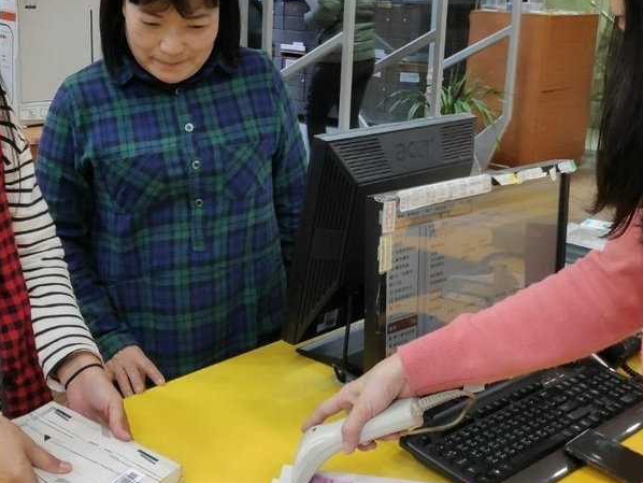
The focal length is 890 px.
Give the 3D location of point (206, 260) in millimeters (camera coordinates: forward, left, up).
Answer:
(1640, 212, -35)

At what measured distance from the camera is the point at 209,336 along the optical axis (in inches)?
66.3

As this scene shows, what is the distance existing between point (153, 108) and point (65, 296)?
0.44m

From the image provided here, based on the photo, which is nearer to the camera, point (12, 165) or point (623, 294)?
point (623, 294)

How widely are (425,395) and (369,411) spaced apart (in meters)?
0.07

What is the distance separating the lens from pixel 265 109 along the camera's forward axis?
171cm

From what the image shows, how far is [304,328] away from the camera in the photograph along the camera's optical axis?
4.67 feet

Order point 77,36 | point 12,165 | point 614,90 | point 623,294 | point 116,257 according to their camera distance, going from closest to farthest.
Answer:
point 614,90, point 623,294, point 12,165, point 116,257, point 77,36

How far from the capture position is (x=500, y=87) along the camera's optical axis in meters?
5.54

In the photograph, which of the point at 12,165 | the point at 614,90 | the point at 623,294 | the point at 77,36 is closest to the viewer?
the point at 614,90

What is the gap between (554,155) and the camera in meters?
5.71

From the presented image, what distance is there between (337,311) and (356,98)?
3.58m

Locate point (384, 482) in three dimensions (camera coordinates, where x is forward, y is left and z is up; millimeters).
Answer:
(1099, -75, -289)

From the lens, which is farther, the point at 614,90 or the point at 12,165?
the point at 12,165

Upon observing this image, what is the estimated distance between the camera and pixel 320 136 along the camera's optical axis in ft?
4.35

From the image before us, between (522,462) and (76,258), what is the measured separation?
881mm

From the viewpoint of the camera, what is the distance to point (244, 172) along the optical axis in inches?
65.2

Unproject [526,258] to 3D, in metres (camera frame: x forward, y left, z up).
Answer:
(1.49, -0.34, -0.03)

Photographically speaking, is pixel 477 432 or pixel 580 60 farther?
pixel 580 60

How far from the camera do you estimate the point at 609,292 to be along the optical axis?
1.05 metres

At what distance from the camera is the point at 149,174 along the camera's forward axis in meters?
1.58

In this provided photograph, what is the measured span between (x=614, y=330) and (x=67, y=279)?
78cm

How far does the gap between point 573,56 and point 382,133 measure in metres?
4.66
